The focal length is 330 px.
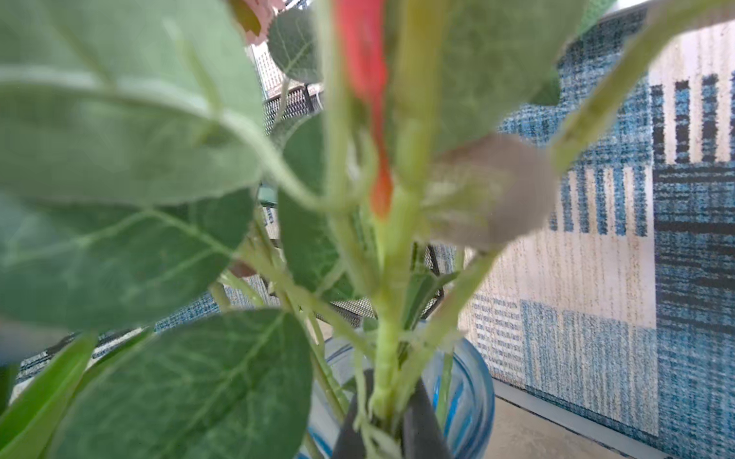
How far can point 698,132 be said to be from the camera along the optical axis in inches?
9.12

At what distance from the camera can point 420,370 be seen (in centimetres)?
8.7

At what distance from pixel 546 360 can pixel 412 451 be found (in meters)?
0.397

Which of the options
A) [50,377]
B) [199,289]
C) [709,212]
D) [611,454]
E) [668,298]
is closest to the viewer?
[199,289]

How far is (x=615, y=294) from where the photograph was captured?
315 millimetres

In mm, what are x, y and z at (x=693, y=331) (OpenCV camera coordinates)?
(287, 83, 276)

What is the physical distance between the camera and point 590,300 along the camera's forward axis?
1.099ft

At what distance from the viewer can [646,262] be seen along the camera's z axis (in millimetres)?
287

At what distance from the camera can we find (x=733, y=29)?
7.86 inches

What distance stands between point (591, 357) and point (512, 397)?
0.351 feet

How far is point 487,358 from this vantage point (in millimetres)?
459

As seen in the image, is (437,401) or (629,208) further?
(629,208)

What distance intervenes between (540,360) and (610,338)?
9.1cm

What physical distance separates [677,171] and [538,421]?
0.277 meters

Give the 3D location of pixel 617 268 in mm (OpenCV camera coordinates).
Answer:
(243, 35, 306)

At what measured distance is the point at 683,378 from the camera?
11.51 inches

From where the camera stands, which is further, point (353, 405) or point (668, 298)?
point (668, 298)

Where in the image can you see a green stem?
(388,330)
